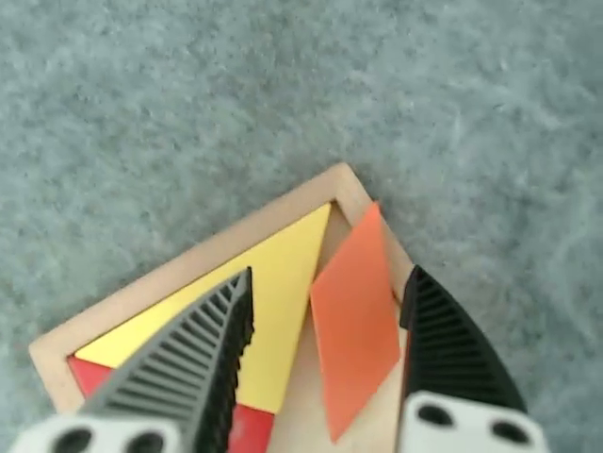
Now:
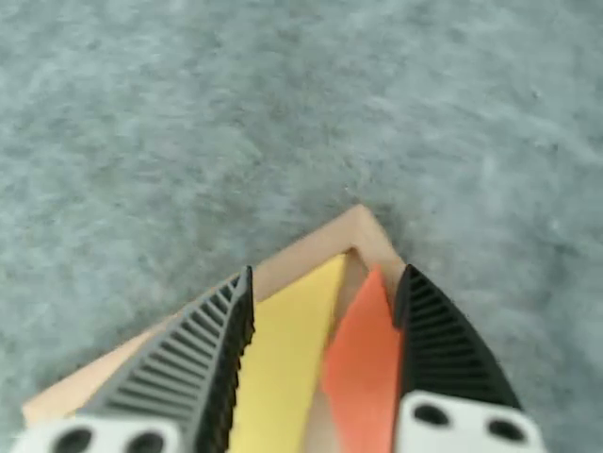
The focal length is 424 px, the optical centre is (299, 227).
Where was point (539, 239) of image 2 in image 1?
[506, 194]
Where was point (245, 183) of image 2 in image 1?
[239, 148]
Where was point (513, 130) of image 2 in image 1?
[479, 99]
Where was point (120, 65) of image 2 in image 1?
[128, 47]
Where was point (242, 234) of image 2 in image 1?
[236, 193]
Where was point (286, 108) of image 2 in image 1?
[276, 82]
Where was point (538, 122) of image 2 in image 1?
[502, 91]
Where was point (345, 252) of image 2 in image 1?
[327, 204]
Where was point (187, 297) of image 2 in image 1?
[183, 249]
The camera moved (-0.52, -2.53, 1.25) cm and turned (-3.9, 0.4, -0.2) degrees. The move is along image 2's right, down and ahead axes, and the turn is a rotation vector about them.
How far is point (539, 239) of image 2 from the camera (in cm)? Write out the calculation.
Match in image 1: (506, 194)
Lens distortion: small
Corrected for the turn = (506, 194) rotated by (3.9, -0.4, 0.2) degrees = (504, 166)
Parallax in y = 166 - 239 = -73 px
Pixels from centre = 166 - 227 = -61 px
Depth = (focal length * move down - pixels from centre * move ahead) / parallax = (424 * (-2.53) - (-61) * 1.25) / (-73) = (-1072.72 - (-76.25)) / (-73) = -996.47 / (-73) = 13.7 cm
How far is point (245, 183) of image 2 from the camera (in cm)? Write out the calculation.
Match in image 1: (239, 148)
Lens distortion: small
Corrected for the turn = (239, 148) rotated by (3.9, -0.4, 0.2) degrees = (235, 117)
Parallax in y = 117 - 183 = -66 px
Pixels from centre = 117 - 227 = -110 px
Depth = (focal length * move down - pixels from centre * move ahead) / parallax = (424 * (-2.53) - (-110) * 1.25) / (-66) = (-1072.72 - (-137.5)) / (-66) = -935.22 / (-66) = 14.2 cm
